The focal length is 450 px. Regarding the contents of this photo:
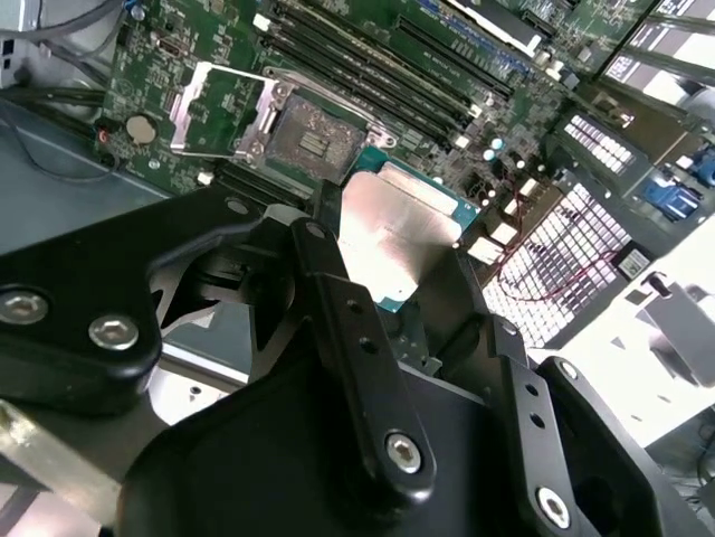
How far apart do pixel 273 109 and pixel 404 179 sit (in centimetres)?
19.5

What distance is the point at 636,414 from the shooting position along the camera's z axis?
51.6 cm

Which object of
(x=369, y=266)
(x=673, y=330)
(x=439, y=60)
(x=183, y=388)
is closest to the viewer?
(x=369, y=266)

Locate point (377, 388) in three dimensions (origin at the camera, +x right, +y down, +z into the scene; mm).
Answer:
(3, 19, 70)

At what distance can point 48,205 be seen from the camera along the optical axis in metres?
0.276

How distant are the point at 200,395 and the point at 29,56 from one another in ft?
1.063

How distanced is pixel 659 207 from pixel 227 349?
0.241 meters

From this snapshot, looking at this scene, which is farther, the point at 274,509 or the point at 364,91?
the point at 364,91

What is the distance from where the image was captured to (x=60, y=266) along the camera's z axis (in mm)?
68

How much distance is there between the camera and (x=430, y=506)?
6.3 centimetres

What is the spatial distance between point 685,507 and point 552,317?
0.176 meters

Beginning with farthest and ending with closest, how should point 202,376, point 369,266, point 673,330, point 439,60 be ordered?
point 673,330 → point 439,60 → point 202,376 → point 369,266

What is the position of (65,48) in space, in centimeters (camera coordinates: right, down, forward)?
(-20.1, -15.0, 30.3)

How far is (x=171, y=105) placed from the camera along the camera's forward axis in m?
0.309

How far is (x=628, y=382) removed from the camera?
0.484 m

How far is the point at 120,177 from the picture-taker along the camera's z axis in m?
0.331

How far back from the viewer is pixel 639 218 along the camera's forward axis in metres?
0.231

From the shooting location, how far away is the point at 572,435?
99 millimetres

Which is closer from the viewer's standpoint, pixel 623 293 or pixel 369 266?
pixel 369 266

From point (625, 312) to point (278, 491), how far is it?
0.209m

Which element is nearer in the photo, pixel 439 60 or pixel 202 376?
pixel 202 376

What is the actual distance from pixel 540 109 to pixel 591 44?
0.155 ft

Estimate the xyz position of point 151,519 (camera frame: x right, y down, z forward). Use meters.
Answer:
(-0.023, 0.028, 0.049)
